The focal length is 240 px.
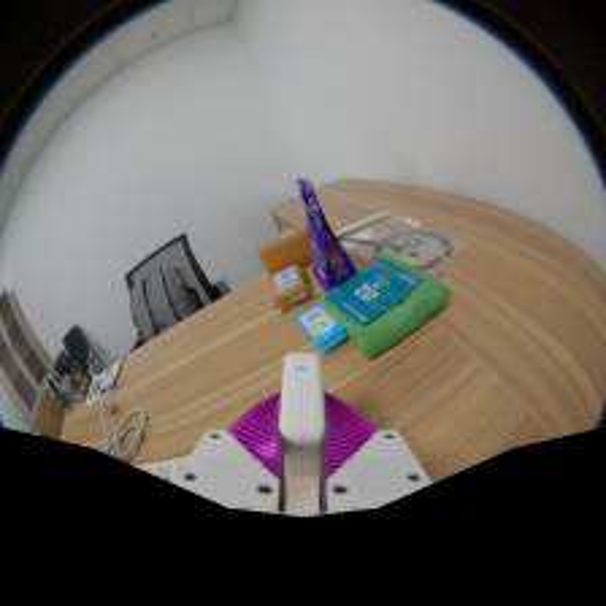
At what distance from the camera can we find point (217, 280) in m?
1.598

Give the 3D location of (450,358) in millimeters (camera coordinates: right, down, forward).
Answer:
(167, 64, 226)

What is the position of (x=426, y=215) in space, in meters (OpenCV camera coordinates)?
(0.319, -0.227, 0.528)

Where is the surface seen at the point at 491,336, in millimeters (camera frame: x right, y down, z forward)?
(228, 42, 217)

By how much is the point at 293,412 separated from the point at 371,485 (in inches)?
2.39

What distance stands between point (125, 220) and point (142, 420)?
1.489 metres

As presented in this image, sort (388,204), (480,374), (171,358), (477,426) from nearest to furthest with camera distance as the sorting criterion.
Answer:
1. (477,426)
2. (480,374)
3. (171,358)
4. (388,204)

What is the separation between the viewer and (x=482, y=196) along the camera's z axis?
49.9 cm

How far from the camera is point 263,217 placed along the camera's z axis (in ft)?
5.030

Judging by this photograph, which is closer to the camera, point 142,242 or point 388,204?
point 388,204

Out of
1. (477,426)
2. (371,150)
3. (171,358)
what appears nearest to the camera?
(477,426)

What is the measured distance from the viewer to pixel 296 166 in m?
1.448

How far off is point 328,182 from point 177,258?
1.002m

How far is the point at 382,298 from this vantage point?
30.6 cm

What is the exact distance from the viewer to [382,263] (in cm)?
36.3

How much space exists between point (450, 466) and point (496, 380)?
4.16 inches

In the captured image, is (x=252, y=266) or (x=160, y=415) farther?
(x=252, y=266)

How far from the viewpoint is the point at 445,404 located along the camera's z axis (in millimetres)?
189

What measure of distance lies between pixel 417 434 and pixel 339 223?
2.001 feet

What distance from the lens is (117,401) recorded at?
0.383m

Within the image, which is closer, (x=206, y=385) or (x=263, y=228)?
(x=206, y=385)

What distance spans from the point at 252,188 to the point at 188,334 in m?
1.251

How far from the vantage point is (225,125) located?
116.5 cm
